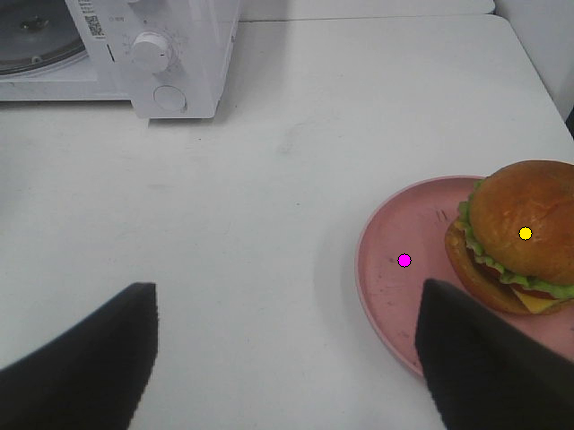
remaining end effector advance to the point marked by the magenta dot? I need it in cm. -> approx. 24.9 cm
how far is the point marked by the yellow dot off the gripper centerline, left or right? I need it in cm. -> right 17.2 cm
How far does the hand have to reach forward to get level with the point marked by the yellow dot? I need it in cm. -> approx. 18.4 cm
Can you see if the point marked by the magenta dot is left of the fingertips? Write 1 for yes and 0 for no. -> 0
